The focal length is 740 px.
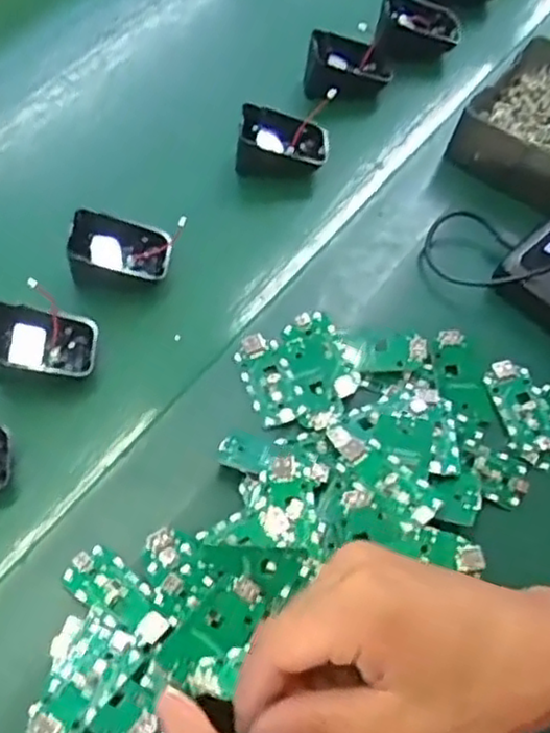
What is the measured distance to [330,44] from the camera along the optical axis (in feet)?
2.06

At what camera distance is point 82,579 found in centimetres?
38.7

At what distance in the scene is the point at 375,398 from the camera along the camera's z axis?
475mm

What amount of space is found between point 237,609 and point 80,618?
0.08 metres

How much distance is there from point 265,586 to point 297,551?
25 millimetres

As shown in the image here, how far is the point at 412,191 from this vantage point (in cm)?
57.8

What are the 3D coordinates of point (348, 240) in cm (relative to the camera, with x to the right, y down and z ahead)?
(4.8, -8.7, 54.3)

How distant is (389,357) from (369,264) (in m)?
0.08

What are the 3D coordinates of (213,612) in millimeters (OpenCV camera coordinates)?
(-34, 131, 379)

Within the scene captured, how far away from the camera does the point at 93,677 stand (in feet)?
1.15

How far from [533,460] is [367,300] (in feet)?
0.48

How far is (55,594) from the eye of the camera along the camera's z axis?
0.38 m

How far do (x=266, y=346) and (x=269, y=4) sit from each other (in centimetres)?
72.6

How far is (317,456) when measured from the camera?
45.2cm

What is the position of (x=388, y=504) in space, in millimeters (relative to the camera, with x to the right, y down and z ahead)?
(60, 78, 413)

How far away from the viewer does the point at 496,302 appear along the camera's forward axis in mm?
527

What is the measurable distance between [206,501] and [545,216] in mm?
339

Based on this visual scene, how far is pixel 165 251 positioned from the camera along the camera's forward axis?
1.659 feet
